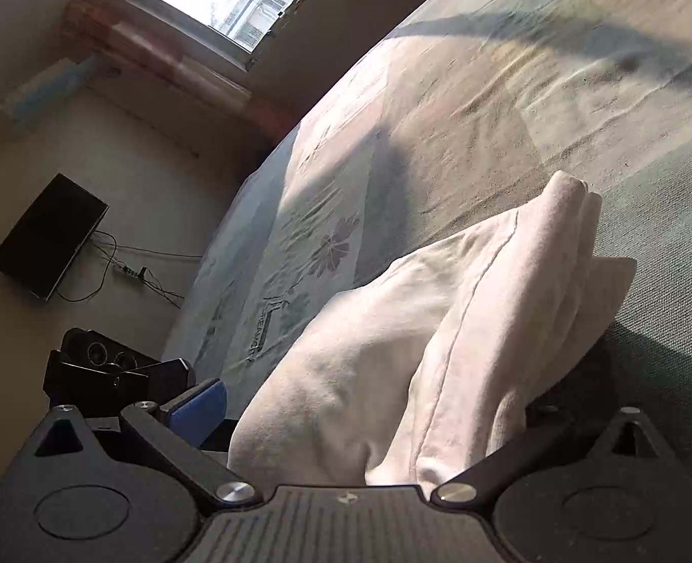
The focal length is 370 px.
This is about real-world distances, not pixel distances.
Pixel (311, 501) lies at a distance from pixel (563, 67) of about 0.428 metres.
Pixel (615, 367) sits 0.157 metres from the camera.
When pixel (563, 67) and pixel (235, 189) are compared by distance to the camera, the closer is pixel (563, 67).
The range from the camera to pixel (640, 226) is 0.175 metres.
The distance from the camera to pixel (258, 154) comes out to 2.788 metres.
